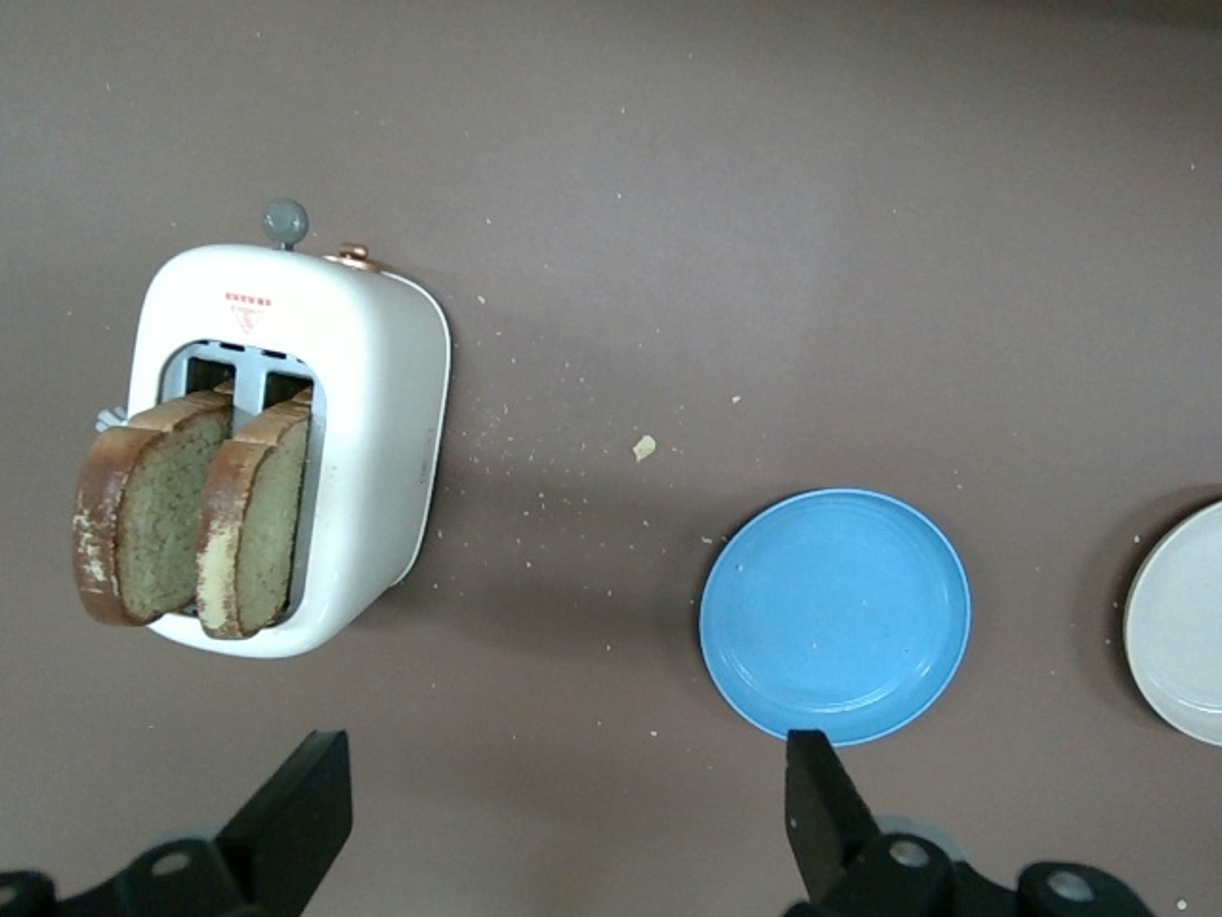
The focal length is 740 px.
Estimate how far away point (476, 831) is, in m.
0.592
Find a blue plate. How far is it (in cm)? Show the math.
Position in the image: (837, 602)
Edge pixels: (701, 617), (969, 617)
Apparent span = 969 - 701 = 268 px
Physical span: about 19.6 cm
Depth = focal length * physical span / apparent span = 740 * 19.6 / 268 = 54.1 cm
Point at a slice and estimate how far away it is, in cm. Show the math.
Position in the image: (146, 467)
Edge pixels: (117, 623), (166, 401)
Apparent span = sqrt((166 - 117)^2 + (623 - 401)^2) = 227 px
Physical span: about 10.6 cm
Depth = focal length * physical span / apparent span = 740 * 10.6 / 227 = 34.6 cm
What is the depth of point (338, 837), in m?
0.143
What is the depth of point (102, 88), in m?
0.504
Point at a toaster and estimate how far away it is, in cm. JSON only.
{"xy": [273, 323], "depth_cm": 37.2}
